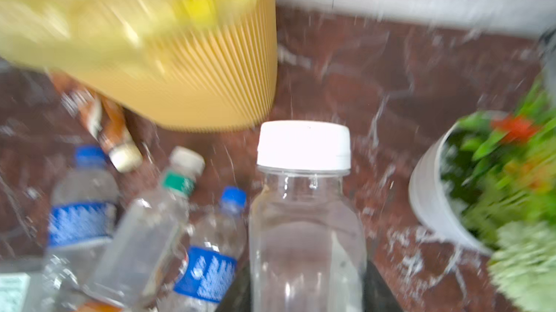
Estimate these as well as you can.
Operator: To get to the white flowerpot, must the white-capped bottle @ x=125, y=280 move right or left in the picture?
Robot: right
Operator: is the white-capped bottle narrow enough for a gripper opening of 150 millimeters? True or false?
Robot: true
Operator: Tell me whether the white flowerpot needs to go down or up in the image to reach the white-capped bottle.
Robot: down
